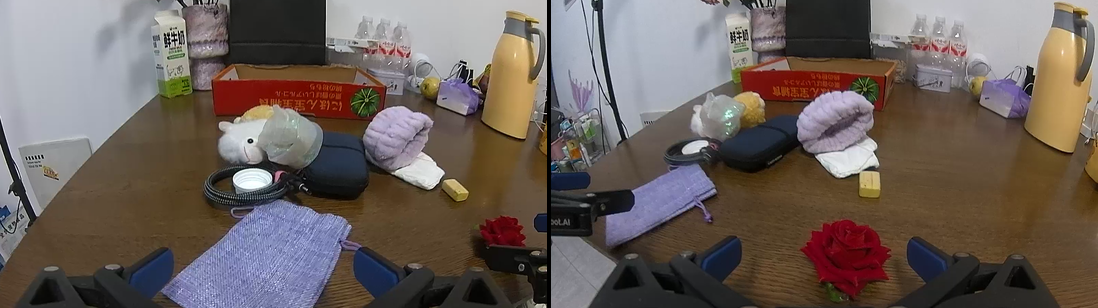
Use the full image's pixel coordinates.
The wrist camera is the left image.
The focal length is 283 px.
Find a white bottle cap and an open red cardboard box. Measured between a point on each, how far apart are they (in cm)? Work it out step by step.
White bottle cap: at (251, 180), depth ≈ 29.0 cm
Open red cardboard box: at (298, 94), depth ≈ 49.1 cm
Offset in the image plane ≈ 17.1 cm
Depth offset = 49.1 - 29.0 = 20.1 cm
Distance = √(offset in the image plane² + depth offset²) = √(17.1² + 20.1²) = 26.4 cm
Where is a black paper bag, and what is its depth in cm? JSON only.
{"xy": [277, 18], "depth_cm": 64.6}
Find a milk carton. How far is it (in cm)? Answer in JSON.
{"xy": [171, 54], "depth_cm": 63.7}
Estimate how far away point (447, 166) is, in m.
0.350
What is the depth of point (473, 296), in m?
0.073
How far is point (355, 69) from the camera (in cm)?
66.0
